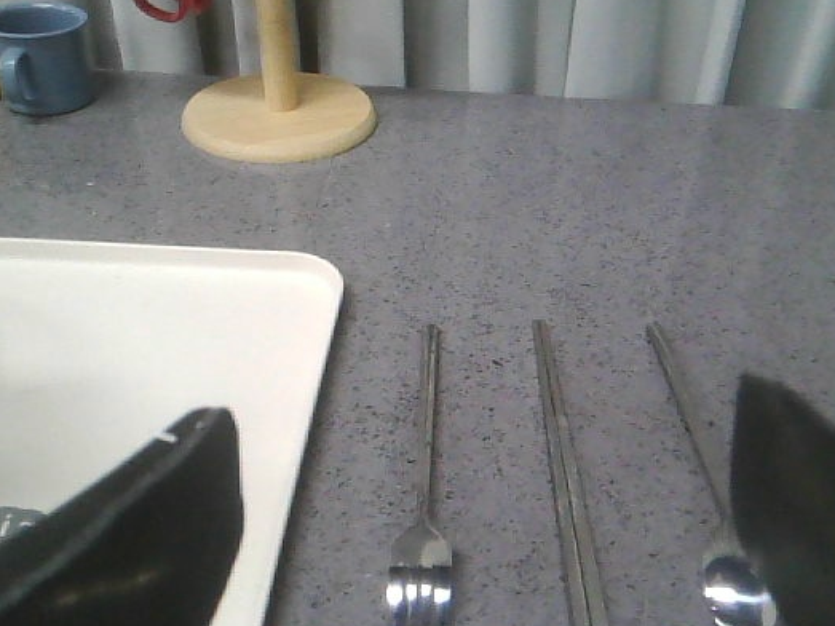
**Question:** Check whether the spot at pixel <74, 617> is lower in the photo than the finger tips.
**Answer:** Yes.

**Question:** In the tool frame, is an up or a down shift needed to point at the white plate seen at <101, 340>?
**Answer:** Down.

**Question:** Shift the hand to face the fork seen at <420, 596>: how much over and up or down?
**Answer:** 2.5 centimetres to the left, 15.8 centimetres down.

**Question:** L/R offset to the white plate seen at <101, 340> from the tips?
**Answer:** 19.8 centimetres to the left.

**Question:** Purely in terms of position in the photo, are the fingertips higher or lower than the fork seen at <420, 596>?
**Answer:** Higher.

